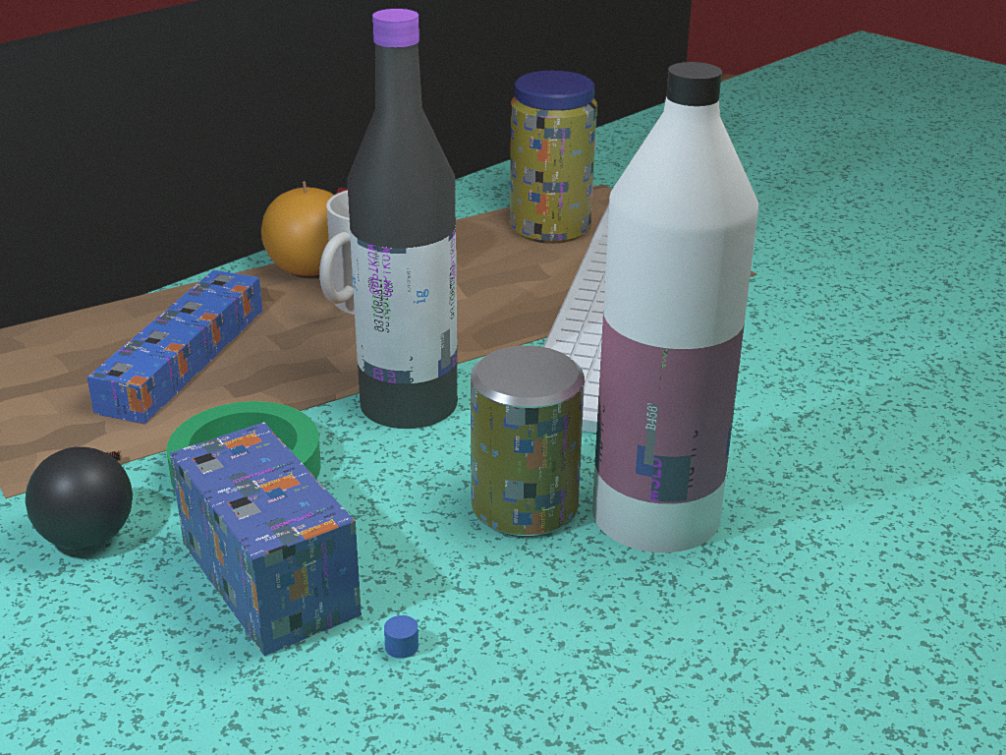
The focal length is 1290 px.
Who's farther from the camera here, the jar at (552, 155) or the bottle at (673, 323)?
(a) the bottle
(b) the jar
(b) the jar
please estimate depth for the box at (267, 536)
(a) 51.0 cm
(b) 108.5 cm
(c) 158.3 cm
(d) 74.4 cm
(d) 74.4 cm
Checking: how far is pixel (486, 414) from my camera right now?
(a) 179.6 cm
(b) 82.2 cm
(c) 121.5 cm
(b) 82.2 cm
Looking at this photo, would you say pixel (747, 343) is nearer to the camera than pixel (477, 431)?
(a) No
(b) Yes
(a) No
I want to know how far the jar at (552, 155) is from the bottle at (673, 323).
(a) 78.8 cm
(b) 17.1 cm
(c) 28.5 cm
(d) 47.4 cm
(d) 47.4 cm
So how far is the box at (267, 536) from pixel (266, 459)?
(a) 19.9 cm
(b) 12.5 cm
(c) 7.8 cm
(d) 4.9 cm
(c) 7.8 cm
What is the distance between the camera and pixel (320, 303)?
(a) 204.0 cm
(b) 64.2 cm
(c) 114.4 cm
(c) 114.4 cm
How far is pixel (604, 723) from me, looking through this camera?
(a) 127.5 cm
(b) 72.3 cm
(b) 72.3 cm
